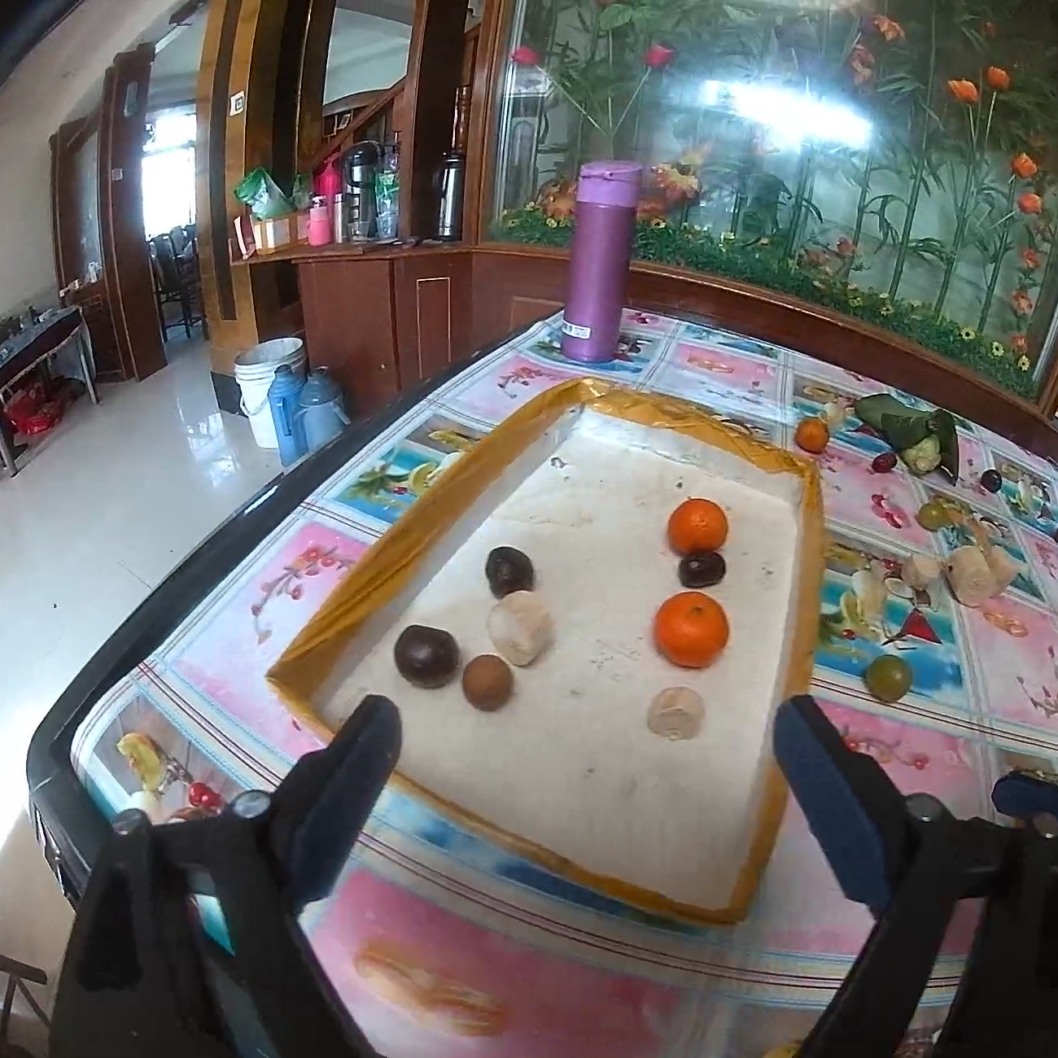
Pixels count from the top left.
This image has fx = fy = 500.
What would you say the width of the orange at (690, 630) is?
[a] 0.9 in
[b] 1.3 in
[b]
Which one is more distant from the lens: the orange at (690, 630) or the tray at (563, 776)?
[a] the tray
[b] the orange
[b]
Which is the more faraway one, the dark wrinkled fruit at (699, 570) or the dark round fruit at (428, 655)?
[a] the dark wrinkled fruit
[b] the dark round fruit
[a]
